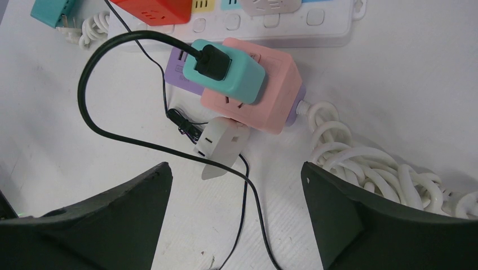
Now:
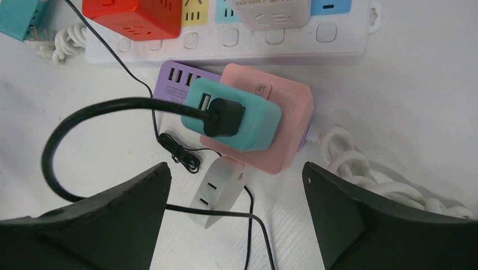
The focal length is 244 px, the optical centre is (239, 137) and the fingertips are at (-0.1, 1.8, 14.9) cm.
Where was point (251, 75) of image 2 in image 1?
[244, 46]
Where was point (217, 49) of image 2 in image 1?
[221, 32]
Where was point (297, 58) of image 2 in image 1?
[290, 40]
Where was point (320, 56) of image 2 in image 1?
[309, 38]
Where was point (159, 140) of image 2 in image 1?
[168, 114]
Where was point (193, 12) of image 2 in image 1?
[201, 1]
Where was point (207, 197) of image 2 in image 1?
[204, 150]
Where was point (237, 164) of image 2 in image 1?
[231, 123]
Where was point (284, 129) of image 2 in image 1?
[269, 91]
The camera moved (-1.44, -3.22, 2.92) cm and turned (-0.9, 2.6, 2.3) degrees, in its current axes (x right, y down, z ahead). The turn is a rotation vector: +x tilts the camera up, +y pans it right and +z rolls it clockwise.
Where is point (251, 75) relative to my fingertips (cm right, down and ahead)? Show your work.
Match in image 1: (244, 46)
Lens distortion: small
Without the rotation = (244, 46) rotated by (0.9, -2.6, -2.3) degrees = (229, 42)
Disparity in y = 42 - 75 = -33 px
Pixels from centre = 42 - 137 = -95 px
Depth = (focal length * move down - pixels from centre * move ahead) / disparity = (244 * (-3.22) - (-95) * 2.92) / (-33) = (-785.68 - (-277.4)) / (-33) = -508.28 / (-33) = 15.4 cm
Right of the camera = (x - centre x) * depth / focal length = (251 - 239) * 15.4 / 244 = 0.8 cm
Down from the camera = (y - centre y) * depth / focal length = (75 - 137) * 15.4 / 244 = -3.9 cm
From the fingertips = (right, down, depth) - fingertips = (0.8, -3.9, 15.4) - (-0.1, 1.8, 14.9) = (0.9, -5.7, 0.5) cm
Is that point where the fingertips would close? no
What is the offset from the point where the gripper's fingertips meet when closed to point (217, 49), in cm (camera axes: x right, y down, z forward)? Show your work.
Match in image 1: (221, 32)
Lens distortion: small
Without the rotation = (221, 32) rotated by (0.9, -2.6, -2.3) degrees = (205, 28)
Disparity in y = 28 - 49 = -21 px
Pixels from centre = 28 - 137 = -109 px
Depth = (focal length * move down - pixels from centre * move ahead) / disparity = (244 * (-3.22) - (-109) * 2.92) / (-21) = (-785.68 - (-318.28)) / (-21) = -467.4 / (-21) = 22.3 cm
Right of the camera = (x - centre x) * depth / focal length = (217 - 239) * 22.3 / 244 = -2.0 cm
Down from the camera = (y - centre y) * depth / focal length = (49 - 137) * 22.3 / 244 = -8.0 cm
From the fingertips = (right, down, depth) - fingertips = (-2.0, -8.0, 22.3) - (-0.1, 1.8, 14.9) = (-1.9, -9.8, 7.4) cm
Is that point where the fingertips would close? no
